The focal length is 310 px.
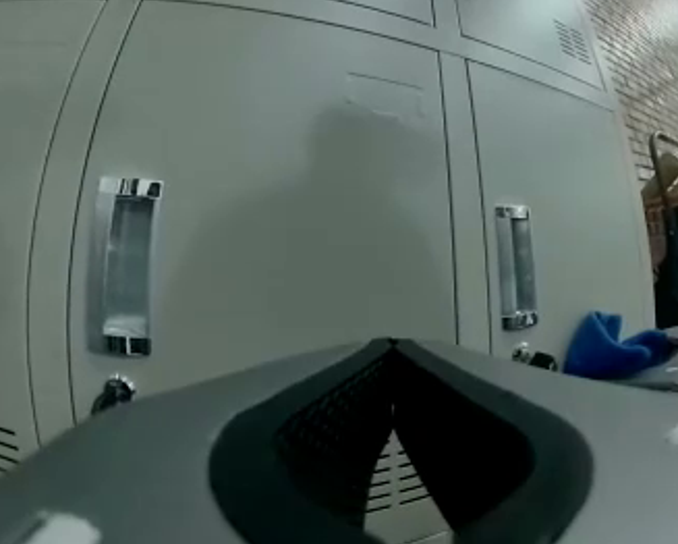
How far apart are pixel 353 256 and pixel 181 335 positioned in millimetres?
121

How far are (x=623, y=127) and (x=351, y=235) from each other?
0.423 metres

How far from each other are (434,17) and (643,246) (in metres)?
0.387

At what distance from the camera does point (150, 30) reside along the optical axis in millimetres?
179

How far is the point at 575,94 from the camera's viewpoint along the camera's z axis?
27.1 cm

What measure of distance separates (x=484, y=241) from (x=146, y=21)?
1.064 feet

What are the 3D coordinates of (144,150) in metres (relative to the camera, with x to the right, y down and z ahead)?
(-0.132, -0.073, 0.185)

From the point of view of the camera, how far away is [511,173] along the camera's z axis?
0.804 ft

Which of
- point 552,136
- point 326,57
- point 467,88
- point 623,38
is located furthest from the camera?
point 623,38

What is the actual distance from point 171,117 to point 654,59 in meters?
3.033

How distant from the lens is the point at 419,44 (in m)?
0.225

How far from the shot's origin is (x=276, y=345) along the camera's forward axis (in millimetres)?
206

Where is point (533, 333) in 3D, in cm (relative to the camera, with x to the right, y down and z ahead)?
(16.8, 6.2, 24.9)

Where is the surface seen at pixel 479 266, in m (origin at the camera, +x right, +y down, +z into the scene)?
(0.112, -0.001, 0.237)

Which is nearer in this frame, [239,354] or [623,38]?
[239,354]

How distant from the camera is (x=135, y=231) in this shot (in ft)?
0.612

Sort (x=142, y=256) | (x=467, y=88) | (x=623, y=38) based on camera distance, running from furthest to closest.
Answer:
(x=623, y=38), (x=467, y=88), (x=142, y=256)

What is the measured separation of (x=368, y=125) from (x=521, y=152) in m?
0.156

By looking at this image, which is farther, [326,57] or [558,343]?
[558,343]

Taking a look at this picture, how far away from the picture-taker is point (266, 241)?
204 millimetres

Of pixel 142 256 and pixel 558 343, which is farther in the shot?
pixel 558 343

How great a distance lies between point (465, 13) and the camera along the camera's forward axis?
23.7 centimetres

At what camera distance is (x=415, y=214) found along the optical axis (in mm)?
225
